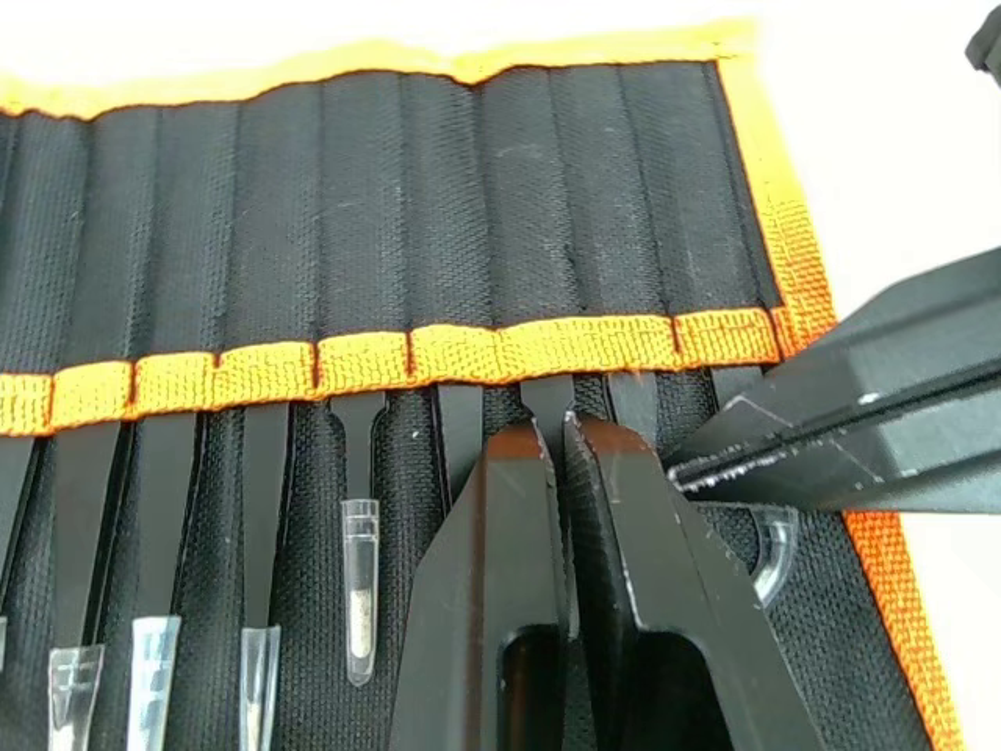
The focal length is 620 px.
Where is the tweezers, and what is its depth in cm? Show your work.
Position in the image: (358, 468)
Edges: (358, 395), (358, 686)
Apparent size = 686 - 395 = 291 px
Real size ~ 4.6 cm
Distance from the camera = focal length * real size / apparent size = 620 * 4.6 / 291 = 9.8 cm
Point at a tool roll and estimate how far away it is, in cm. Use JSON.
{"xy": [391, 204], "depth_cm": 12.0}
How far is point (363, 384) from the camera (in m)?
0.107
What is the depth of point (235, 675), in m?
0.092
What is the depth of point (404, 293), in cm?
11.3
